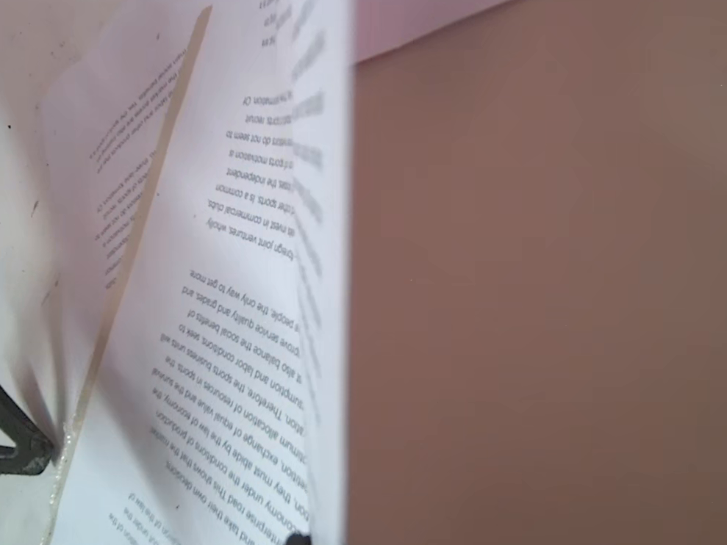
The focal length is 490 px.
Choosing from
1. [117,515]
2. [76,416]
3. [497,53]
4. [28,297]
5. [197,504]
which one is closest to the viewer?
[497,53]

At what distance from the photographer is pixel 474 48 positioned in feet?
0.45

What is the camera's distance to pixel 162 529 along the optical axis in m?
0.17

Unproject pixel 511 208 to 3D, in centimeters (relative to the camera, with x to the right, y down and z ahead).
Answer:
(3.5, -1.4, 12.5)

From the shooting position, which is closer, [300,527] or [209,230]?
[300,527]

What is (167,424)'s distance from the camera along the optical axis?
6.95 inches

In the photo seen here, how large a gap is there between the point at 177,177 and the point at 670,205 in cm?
16.5

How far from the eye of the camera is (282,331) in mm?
155

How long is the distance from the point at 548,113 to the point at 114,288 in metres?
0.18

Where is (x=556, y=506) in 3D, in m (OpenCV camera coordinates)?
(0.040, 0.047, 0.110)

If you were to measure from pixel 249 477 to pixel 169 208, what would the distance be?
10.4 cm

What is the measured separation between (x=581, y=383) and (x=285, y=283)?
0.09 metres

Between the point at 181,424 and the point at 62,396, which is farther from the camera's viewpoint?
the point at 62,396

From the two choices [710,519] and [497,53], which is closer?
[710,519]

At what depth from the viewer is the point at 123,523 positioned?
181 mm

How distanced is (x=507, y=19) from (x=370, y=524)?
0.421 ft

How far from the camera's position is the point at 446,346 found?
0.419 ft

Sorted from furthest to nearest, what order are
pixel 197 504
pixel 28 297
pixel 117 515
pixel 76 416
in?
pixel 28 297, pixel 76 416, pixel 117 515, pixel 197 504

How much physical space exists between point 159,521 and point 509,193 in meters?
0.16

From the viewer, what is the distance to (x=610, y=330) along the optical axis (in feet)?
0.36

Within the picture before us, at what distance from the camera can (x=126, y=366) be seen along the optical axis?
0.639ft

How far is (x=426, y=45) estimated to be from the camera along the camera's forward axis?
0.14m

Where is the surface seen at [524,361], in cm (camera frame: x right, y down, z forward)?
(3.6, 1.9, 11.8)
